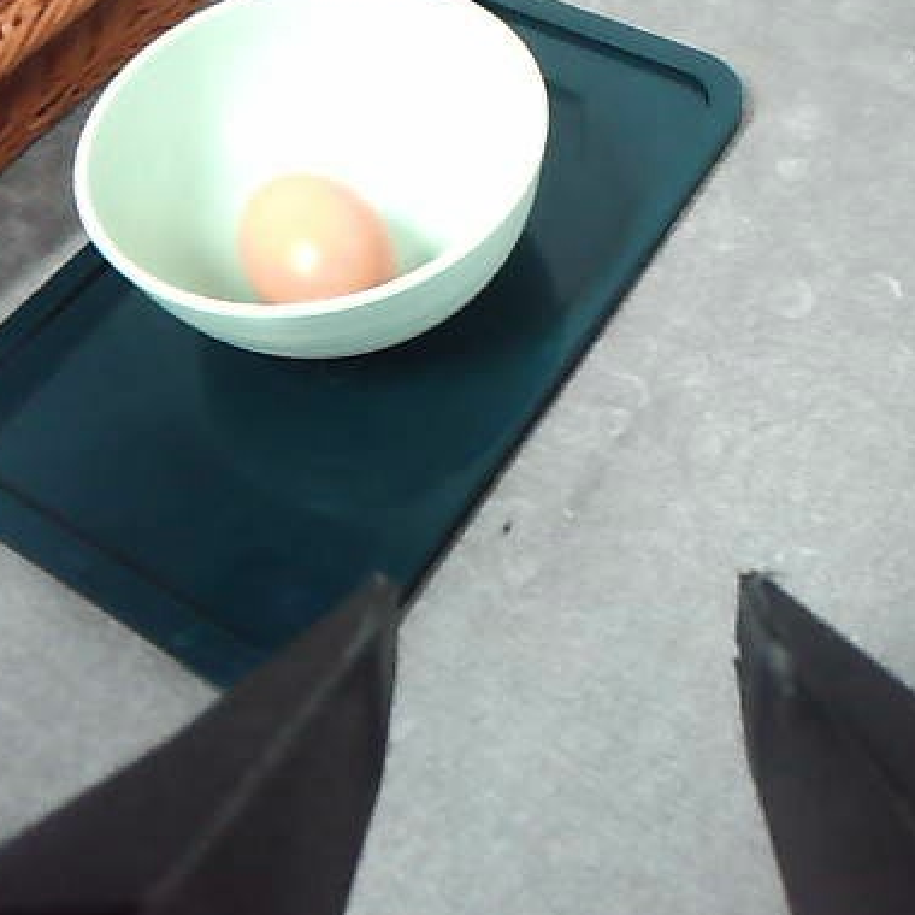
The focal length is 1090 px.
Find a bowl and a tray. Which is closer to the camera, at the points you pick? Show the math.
Bowl: pixel (388, 87), depth ≈ 35.8 cm
Tray: pixel (213, 487), depth ≈ 31.4 cm
Comparison: 31.4 < 35.8
Closer to the camera: tray
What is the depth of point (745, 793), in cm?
26.5
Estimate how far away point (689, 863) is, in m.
0.26
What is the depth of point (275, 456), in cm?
31.9
